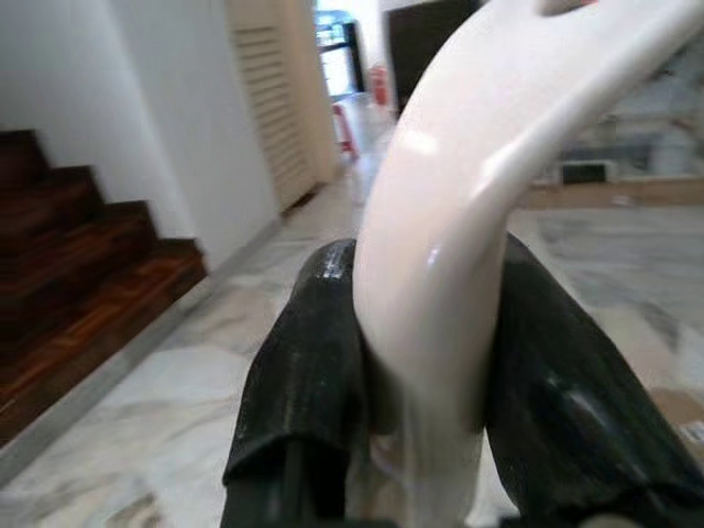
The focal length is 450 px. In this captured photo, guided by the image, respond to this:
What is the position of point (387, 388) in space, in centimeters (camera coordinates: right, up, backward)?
(0.5, -1.9, -6.4)

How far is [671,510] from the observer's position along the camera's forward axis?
7.6 centimetres

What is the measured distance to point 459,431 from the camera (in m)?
0.070

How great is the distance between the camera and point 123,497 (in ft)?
3.273

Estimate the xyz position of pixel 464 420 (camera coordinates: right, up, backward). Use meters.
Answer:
(0.017, -0.025, -0.068)

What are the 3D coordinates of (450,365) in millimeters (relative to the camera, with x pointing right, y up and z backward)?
(13, -15, -61)

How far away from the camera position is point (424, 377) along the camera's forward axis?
61 millimetres

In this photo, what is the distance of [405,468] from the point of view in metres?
0.072

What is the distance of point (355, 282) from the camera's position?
0.065 metres

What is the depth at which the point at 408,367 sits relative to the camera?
0.200 feet

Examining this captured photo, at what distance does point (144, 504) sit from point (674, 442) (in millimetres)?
1161

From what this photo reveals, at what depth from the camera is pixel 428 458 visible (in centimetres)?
7.1

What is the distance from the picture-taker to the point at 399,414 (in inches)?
2.58
